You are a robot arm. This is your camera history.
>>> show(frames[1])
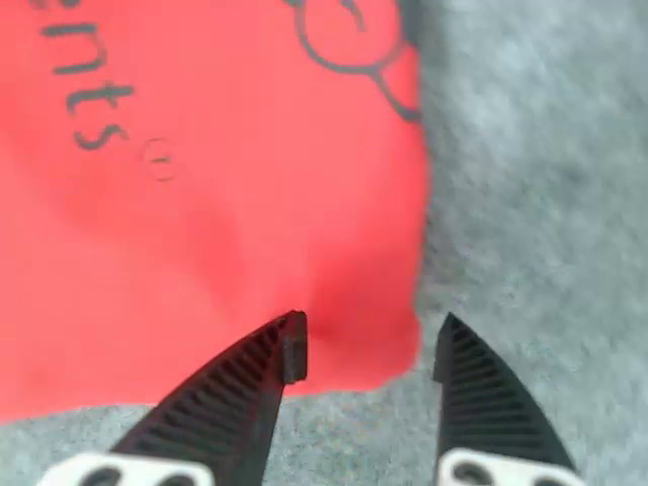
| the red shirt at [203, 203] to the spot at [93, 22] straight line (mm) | 56 |
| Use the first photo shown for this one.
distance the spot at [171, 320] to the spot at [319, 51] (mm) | 96 |
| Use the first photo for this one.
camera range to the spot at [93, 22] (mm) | 124 |
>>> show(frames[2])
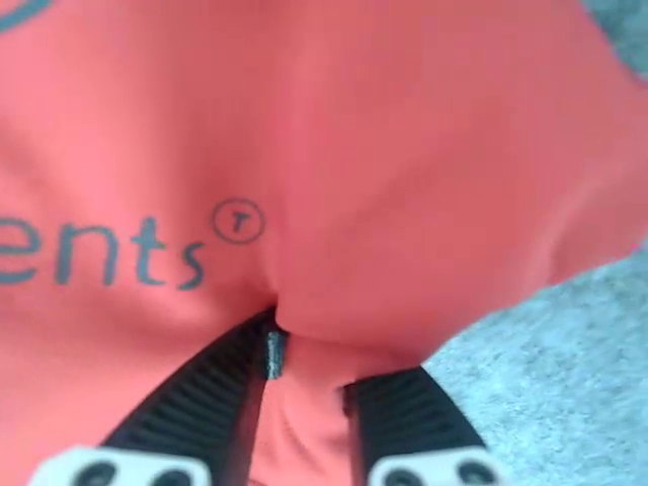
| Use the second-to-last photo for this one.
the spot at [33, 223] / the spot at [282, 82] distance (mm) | 88 |
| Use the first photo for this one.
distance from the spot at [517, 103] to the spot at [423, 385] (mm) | 104 |
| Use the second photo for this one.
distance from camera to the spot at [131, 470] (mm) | 73 |
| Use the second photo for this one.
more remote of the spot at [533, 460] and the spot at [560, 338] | spot at [533, 460] |
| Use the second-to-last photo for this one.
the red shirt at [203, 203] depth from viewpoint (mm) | 138 |
